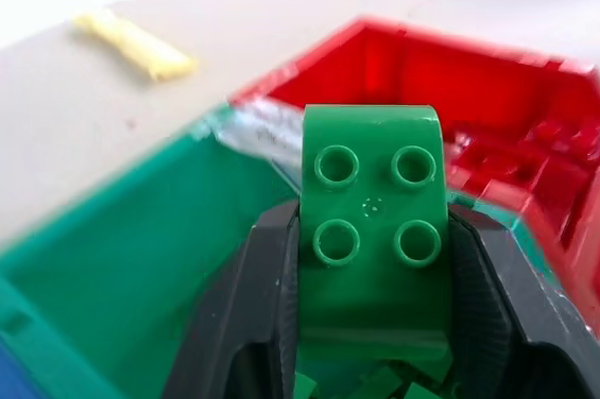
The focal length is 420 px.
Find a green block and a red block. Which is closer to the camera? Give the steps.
Green block: at (374, 217), depth ≈ 8.8 cm
Red block: at (538, 142), depth ≈ 23.0 cm
Comparison: 8.8 < 23.0
Closer to the camera: green block
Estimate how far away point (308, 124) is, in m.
0.094
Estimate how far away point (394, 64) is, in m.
0.275
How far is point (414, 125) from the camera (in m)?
0.093
